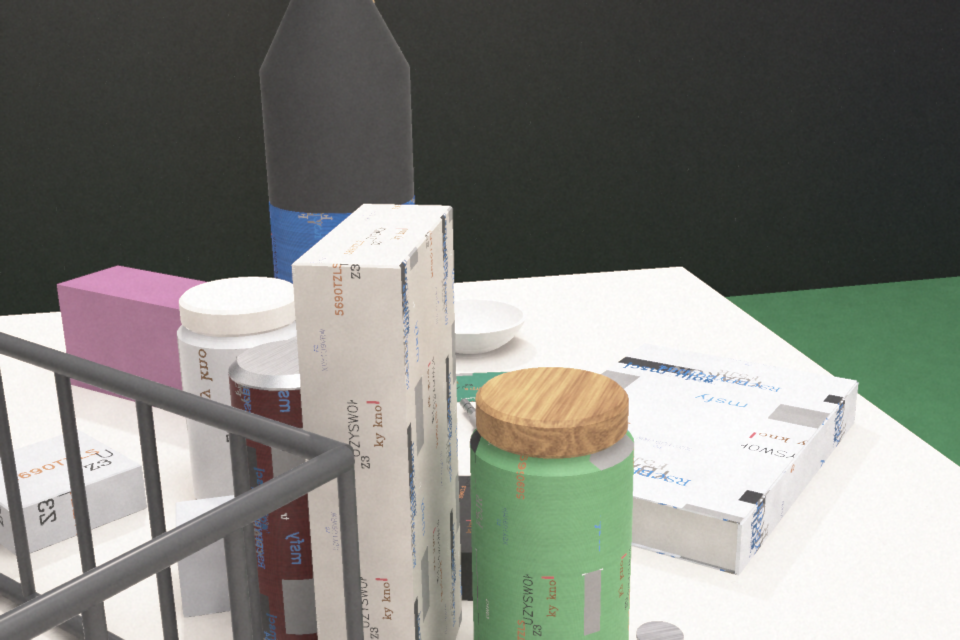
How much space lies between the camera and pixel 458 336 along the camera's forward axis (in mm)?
850

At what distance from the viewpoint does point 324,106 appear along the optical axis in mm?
633

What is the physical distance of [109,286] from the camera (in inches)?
31.41

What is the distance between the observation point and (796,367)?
839mm

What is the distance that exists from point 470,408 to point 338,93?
0.232 metres

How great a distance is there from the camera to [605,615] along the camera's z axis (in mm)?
437

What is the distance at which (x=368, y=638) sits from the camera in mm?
432

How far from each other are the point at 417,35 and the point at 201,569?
2.694 metres

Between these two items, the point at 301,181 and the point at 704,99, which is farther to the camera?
the point at 704,99

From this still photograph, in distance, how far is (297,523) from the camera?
0.484m

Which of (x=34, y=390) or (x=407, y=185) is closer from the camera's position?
(x=407, y=185)

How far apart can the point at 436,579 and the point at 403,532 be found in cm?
6.0

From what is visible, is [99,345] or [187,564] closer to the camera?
[187,564]

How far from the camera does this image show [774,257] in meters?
3.531

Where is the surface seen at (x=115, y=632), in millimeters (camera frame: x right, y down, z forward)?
(-169, 145, 528)

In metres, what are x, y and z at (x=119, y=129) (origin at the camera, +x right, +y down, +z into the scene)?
(-0.944, -0.499, 2.976)

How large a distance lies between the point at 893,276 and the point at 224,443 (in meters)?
3.379
